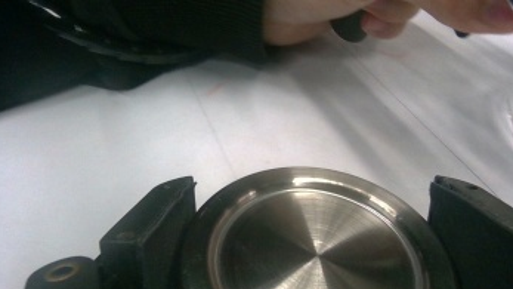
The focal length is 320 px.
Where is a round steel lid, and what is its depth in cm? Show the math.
Pixel: (317, 273)
Endpoints: (181, 260), (448, 260)
Apparent size = 448 − 181 = 267 px
True size ≈ 6.5 cm
Distance = focal length × true size ÷ apparent size = 320 × 6.5 ÷ 267 = 7.8 cm
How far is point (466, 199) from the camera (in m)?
0.08
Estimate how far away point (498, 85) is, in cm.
17.0
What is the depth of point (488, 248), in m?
0.07
